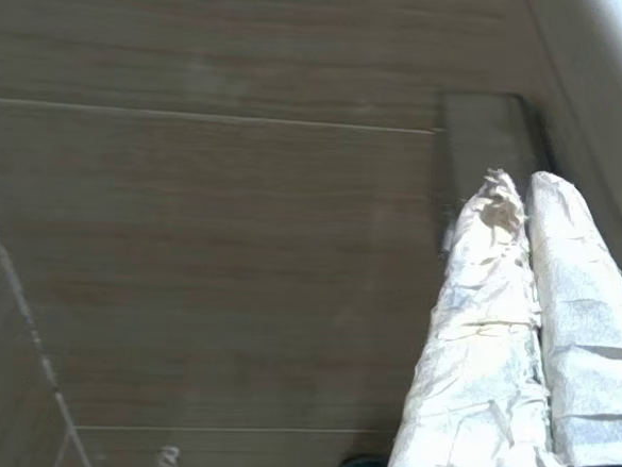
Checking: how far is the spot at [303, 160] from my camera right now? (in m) 0.433 m
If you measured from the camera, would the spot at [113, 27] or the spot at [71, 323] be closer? The spot at [113, 27]
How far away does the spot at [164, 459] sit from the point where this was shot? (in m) 0.660 m
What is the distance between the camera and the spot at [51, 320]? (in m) 0.542 m
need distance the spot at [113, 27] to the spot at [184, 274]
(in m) 0.180 m
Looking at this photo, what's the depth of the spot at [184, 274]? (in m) 0.505 m
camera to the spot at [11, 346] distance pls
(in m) 0.520 m
